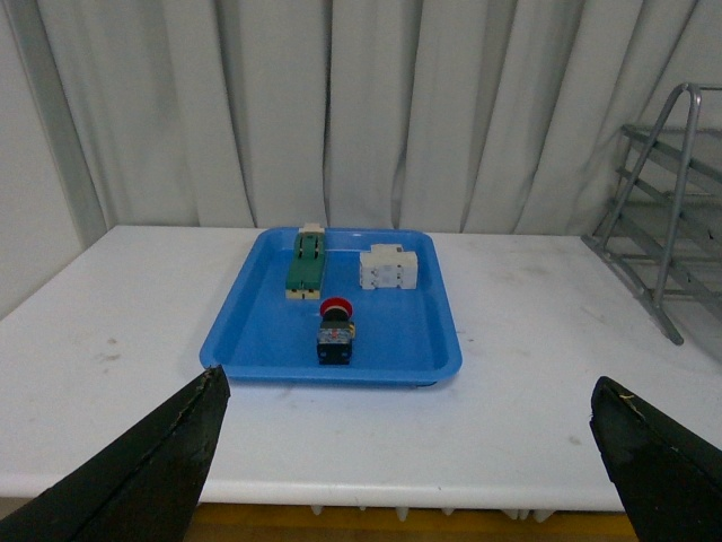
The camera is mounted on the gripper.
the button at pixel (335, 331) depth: 477 mm
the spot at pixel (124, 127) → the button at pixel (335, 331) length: 484 mm
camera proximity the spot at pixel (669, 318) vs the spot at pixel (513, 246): the spot at pixel (669, 318)
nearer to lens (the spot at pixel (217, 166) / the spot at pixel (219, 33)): the spot at pixel (219, 33)
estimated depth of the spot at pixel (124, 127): 681 mm
